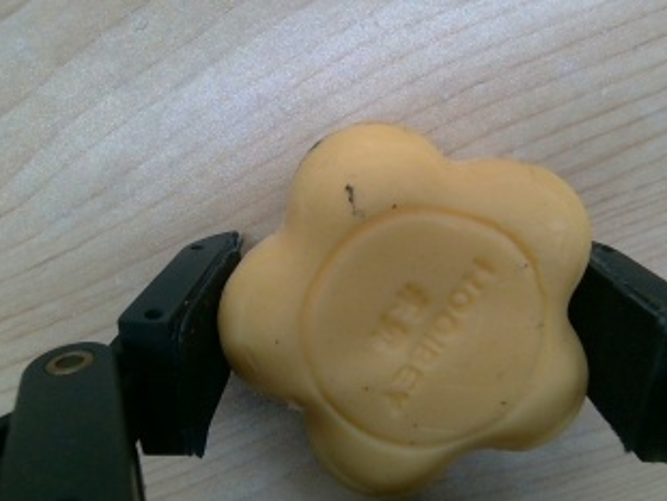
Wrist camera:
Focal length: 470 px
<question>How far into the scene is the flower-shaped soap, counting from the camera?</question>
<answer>Approximately 6.4 centimeters.</answer>
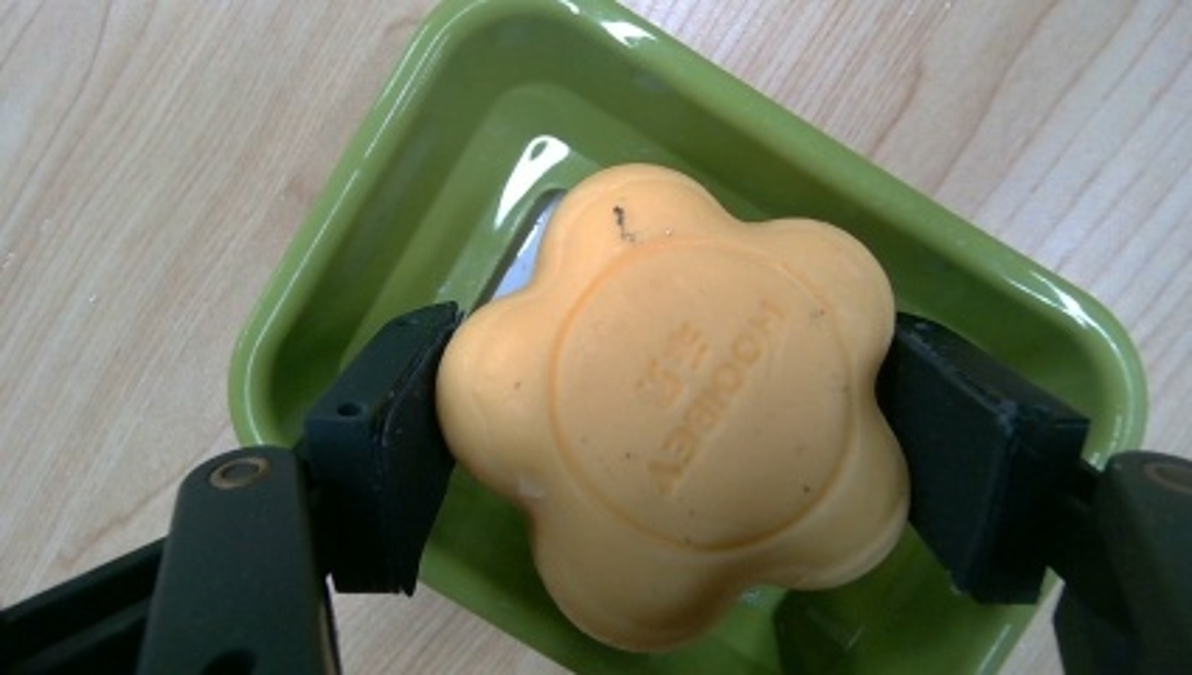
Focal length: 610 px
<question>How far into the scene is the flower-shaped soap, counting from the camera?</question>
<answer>Approximately 6.7 centimeters.</answer>
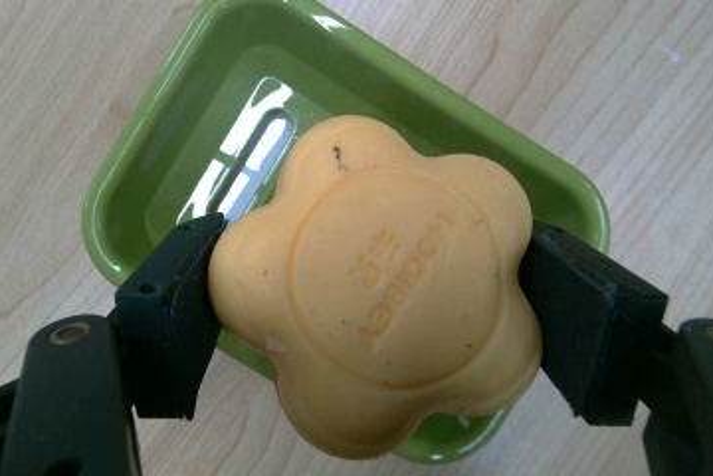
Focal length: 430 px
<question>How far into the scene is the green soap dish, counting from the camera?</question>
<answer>Approximately 13.1 centimeters.</answer>
